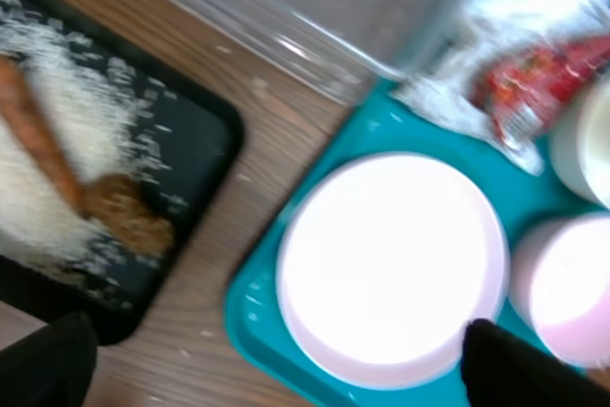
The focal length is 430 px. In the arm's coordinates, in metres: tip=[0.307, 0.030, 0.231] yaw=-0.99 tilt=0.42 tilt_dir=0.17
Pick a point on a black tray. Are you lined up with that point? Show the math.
Black tray: pixel (200, 147)
Where the gripper would land: (223, 203)
Error right in the picture ≈ -0.018 m
Error up in the picture ≈ 0.043 m
Picture right, in the arm's axes = (cos(yaw), sin(yaw)) = (cos(-0.99), sin(-0.99)) = (0.549, -0.836)
Picture up, in the arm's axes = (-sin(yaw), cos(yaw)) = (0.836, 0.549)
Move = error right · picture right + error up · picture up = -0.018 · (0.549, -0.836) + 0.043 · (0.836, 0.549) = (0.026, 0.039) m
New position = tip + move = (0.307, 0.030) + (0.026, 0.039) = (0.333, 0.069) m
Distance to move = √(0.026² + 0.039²) = 0.047 m
Lined up (within 0.02 m)? 0.047 ≥ 0.02, so no
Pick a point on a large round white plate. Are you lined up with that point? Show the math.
Large round white plate: pixel (394, 253)
Where the gripper would land: (223, 203)
Error right in the picture ≈ 0.138 m
Error up in the picture ≈ -0.041 m
Picture right, in the arm's axes = (cos(yaw), sin(yaw)) = (cos(-0.99), sin(-0.99)) = (0.549, -0.836)
Picture up, in the arm's axes = (-sin(yaw), cos(yaw)) = (0.836, 0.549)
Move = error right · picture right + error up · picture up = 0.138 · (0.549, -0.836) + (-0.041) · (0.836, 0.549) = (0.041, -0.138) m
New position = tip + move = (0.307, 0.030) + (0.041, -0.138) = (0.348, -0.108) m
Distance to move = √(0.041² + (-0.138)²) = 0.144 m
Lined up (within 0.02 m)? 0.144 ≥ 0.02, so no
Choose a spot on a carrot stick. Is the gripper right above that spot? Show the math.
Carrot stick: pixel (0, 76)
Where the gripper would land: (223, 203)
Error right in the picture ≈ -0.144 m
Error up in the picture ≈ 0.087 m
Picture right, in the arm's axes = (cos(yaw), sin(yaw)) = (cos(-0.99), sin(-0.99)) = (0.549, -0.836)
Picture up, in the arm's axes = (-sin(yaw), cos(yaw)) = (0.836, 0.549)
Move = error right · picture right + error up · picture up = -0.144 · (0.549, -0.836) + 0.087 · (0.836, 0.549) = (-0.006, 0.168) m
New position = tip + move = (0.307, 0.030) + (-0.006, 0.168) = (0.301, 0.198) m
Distance to move = √((-0.006)² + 0.168²) = 0.168 m
Lined up (within 0.02 m)? 0.168 ≥ 0.02, so no
